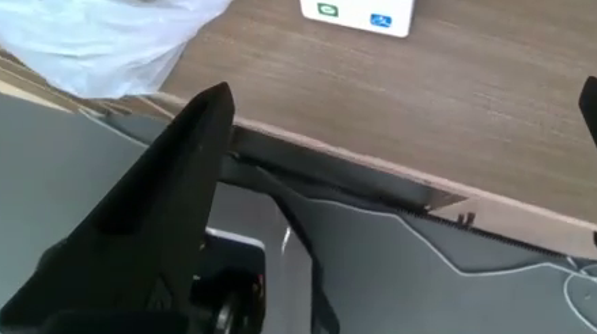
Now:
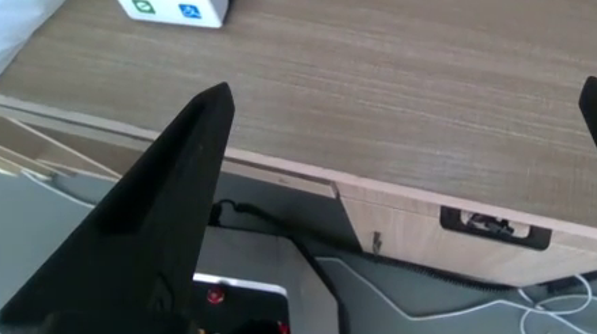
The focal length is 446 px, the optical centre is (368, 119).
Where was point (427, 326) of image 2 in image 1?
[476, 282]
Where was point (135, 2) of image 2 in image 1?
[320, 5]
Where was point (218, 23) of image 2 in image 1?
[404, 33]
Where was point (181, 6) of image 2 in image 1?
[374, 15]
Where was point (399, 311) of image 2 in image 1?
[450, 266]
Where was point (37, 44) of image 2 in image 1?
[202, 38]
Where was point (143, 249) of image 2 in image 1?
on the gripper
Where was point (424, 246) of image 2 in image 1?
[512, 227]
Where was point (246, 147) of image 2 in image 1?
[438, 173]
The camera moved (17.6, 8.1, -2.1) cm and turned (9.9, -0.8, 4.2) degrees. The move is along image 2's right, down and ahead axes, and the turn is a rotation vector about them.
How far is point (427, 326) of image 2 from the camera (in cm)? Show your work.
Match in image 1: (476, 282)
Lens distortion: small
Corrected for the turn = (476, 282) rotated by (-9.9, 0.8, -4.2) degrees = (508, 367)
Shift in x = 508 − 427 = 81 px
Pixels from centre = 508 − 368 = 140 px
Depth = (focal length × move right − pixels from centre × move ahead) / shift = (446 × 17.6 − 140 × (-2.1)) / 81 = (7849.6 − (-294)) / 81 = 8143.6 / 81 = 100.5 cm
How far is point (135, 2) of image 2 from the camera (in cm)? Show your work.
Match in image 1: (320, 5)
Lens distortion: small
Corrected for the turn = (320, 5) rotated by (-9.9, 0.8, -4.2) degrees = (322, 88)
Shift in x = 322 − 135 = 187 px
Pixels from centre = 322 − 368 = -46 px
Depth = (focal length × move right − pixels from centre × move ahead) / shift = (446 × 17.6 − (-46) × (-2.1)) / 187 = (7849.6 − 96.6) / 187 = 7753 / 187 = 41.5 cm
